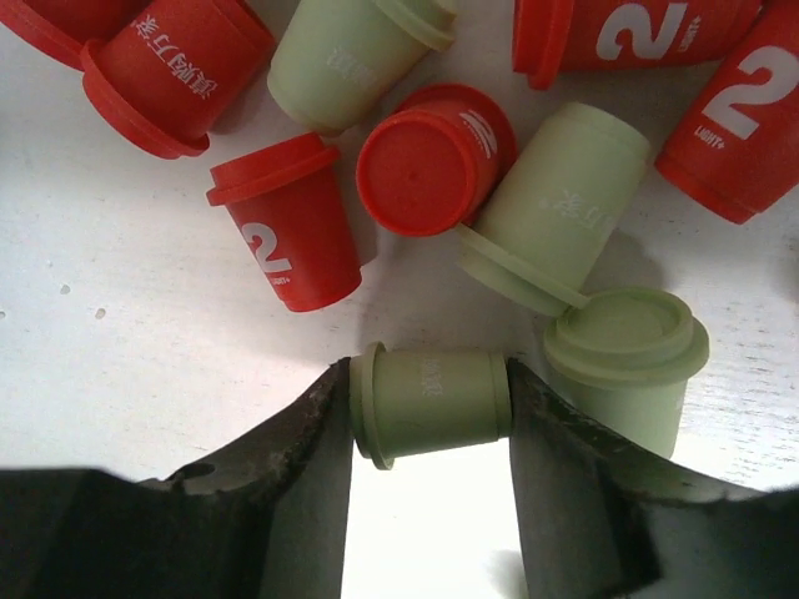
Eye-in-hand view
For a person standing where the camera is and facing the same way, which hand, right or left, is farther from the paper cup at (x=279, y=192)?
[A] right
[B] left
-> A
With a barrier placed midway between the pale green tapered plastic capsule at (x=417, y=402) and the paper cup, which side of it in the image, left or right, would the arm reach to grab the paper cup?
[A] right
[B] left
-> B
